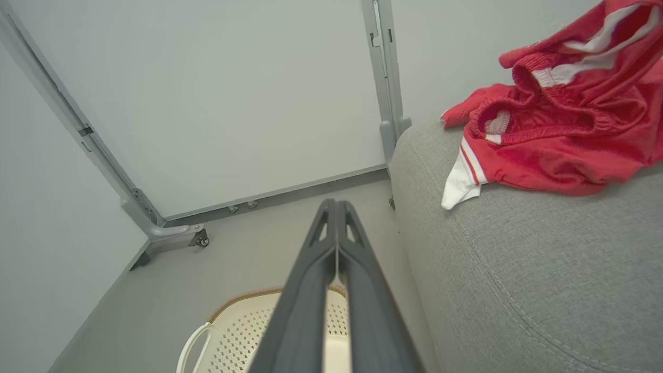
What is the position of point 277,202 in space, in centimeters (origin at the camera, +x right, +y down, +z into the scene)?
(-22.3, 6.6, 108.3)

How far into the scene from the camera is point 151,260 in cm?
98.9

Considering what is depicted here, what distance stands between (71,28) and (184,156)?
0.473 meters

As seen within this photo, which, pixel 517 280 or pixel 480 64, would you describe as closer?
pixel 517 280

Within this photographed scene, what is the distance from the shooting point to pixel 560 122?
0.900ft

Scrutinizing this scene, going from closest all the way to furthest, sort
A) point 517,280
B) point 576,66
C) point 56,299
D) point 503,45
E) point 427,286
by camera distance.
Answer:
point 517,280 → point 576,66 → point 427,286 → point 56,299 → point 503,45

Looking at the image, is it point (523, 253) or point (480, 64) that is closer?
point (523, 253)

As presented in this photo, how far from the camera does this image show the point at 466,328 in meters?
0.257

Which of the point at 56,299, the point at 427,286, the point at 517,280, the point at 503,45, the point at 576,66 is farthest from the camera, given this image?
the point at 503,45

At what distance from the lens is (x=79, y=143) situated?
76.5 cm

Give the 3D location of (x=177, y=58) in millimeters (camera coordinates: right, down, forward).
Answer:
(-460, -382, 761)

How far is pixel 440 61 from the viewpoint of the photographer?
0.790m

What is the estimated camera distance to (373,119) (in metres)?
0.882

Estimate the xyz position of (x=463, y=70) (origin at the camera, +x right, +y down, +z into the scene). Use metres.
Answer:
(0.406, -0.358, 0.803)

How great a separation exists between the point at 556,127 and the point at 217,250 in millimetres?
964

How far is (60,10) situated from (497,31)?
1.249 meters

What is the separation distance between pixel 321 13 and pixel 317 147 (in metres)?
0.404

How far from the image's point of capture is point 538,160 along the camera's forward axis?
27.2 cm

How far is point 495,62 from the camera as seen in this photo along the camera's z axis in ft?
2.588

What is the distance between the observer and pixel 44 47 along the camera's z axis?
0.716 meters

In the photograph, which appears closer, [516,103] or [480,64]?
[516,103]

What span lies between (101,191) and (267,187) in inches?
20.78

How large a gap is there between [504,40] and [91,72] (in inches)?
49.36
